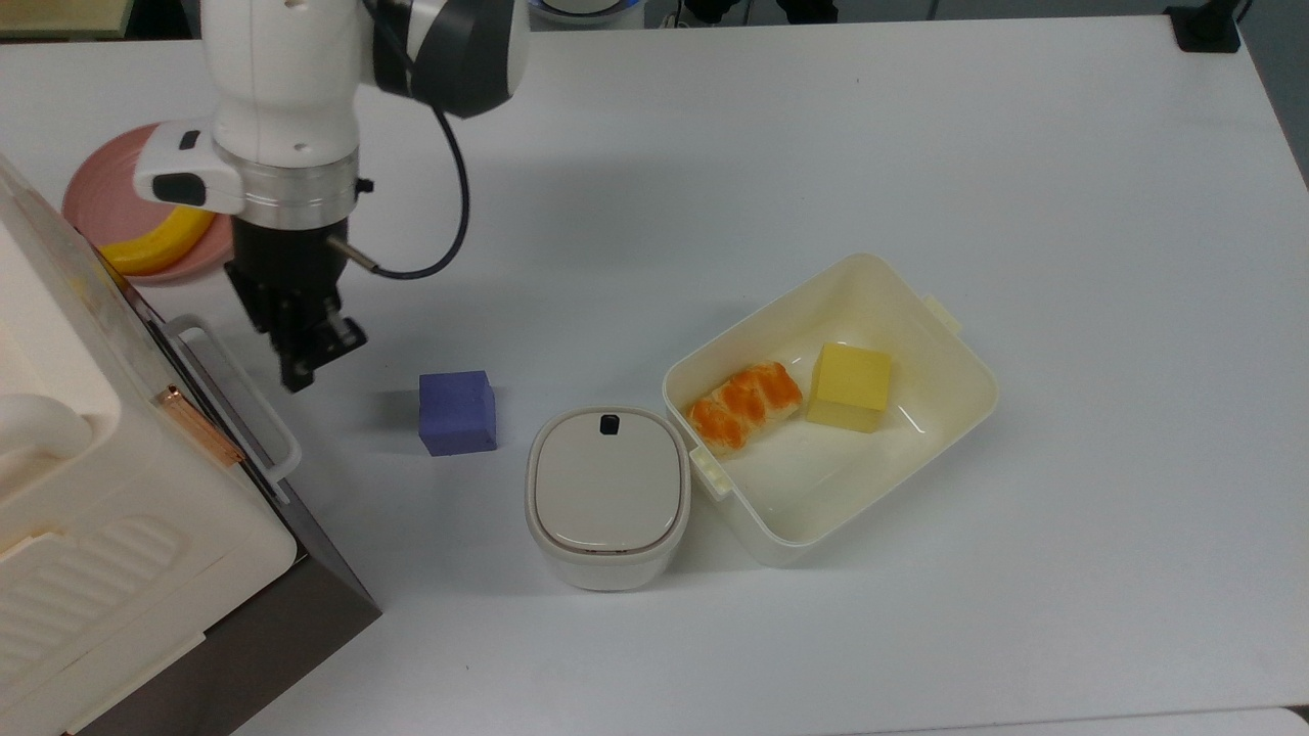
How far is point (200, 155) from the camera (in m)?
0.555
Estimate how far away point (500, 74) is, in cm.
58.9
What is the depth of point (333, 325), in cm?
64.6
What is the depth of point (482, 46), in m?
0.571
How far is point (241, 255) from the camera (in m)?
0.606
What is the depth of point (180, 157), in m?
0.555
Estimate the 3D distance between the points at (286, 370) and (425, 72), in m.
0.265
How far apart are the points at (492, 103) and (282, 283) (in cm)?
18.5
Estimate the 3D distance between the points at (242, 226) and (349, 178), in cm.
7.8
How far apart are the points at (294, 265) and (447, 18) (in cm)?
18.8
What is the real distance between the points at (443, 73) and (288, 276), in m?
0.170
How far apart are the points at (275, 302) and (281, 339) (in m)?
0.028
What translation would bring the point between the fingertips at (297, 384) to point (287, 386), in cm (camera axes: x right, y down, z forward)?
-0.2, 0.1, -1.3
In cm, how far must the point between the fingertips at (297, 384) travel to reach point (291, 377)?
2.2
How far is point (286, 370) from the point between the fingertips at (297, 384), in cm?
2.8
